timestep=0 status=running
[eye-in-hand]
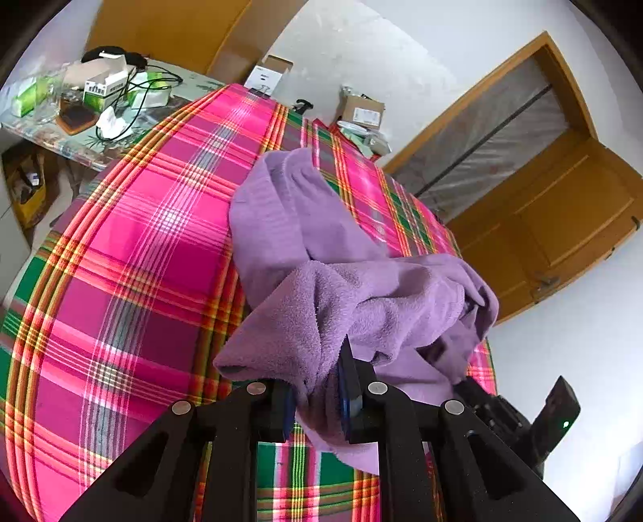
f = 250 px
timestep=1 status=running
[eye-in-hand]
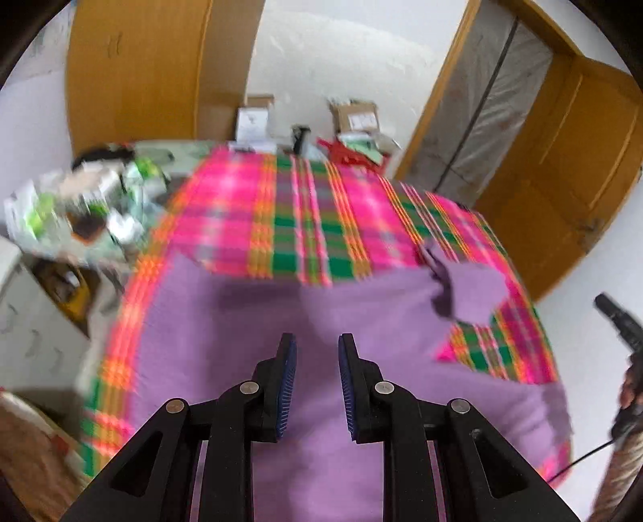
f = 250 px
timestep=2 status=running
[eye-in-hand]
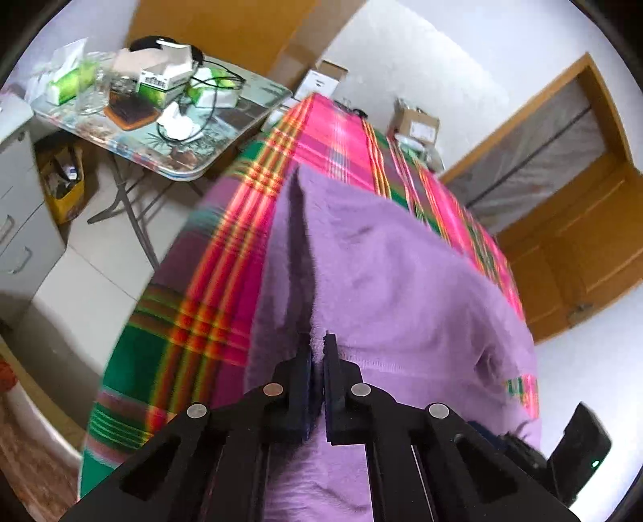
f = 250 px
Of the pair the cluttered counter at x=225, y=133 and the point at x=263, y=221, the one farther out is the cluttered counter at x=225, y=133.
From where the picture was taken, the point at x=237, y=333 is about 132 mm away.
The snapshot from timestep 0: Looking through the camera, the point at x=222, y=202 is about 230 mm away.
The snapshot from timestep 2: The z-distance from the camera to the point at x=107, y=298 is 592 mm.
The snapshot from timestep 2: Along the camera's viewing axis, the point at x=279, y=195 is 186 mm out.
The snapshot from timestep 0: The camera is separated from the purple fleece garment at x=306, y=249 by 237 mm.
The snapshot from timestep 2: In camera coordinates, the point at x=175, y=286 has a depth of 123 mm.
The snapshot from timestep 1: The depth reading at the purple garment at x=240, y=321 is 238 mm.
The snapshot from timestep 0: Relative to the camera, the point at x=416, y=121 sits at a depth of 1115 mm.
